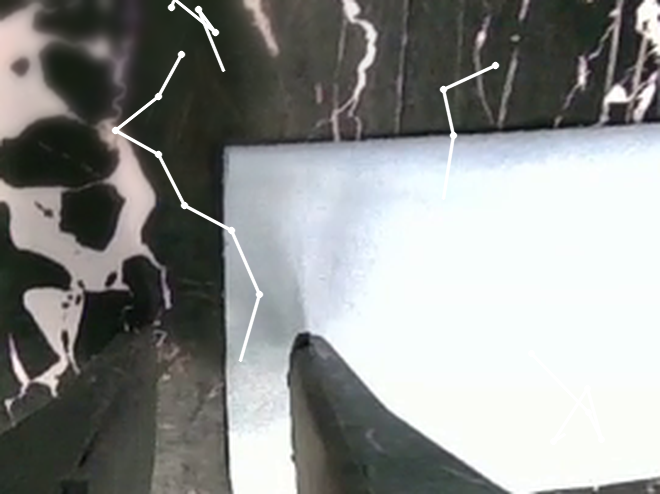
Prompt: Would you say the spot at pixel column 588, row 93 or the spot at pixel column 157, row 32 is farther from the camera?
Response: the spot at pixel column 588, row 93

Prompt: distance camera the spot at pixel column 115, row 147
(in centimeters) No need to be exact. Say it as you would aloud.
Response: fourteen centimetres

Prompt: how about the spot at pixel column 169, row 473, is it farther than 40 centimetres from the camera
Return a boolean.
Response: false

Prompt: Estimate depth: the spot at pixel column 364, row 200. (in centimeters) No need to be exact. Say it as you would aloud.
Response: fifteen centimetres

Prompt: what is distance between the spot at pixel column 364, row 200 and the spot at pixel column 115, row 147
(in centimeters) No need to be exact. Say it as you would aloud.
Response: four centimetres

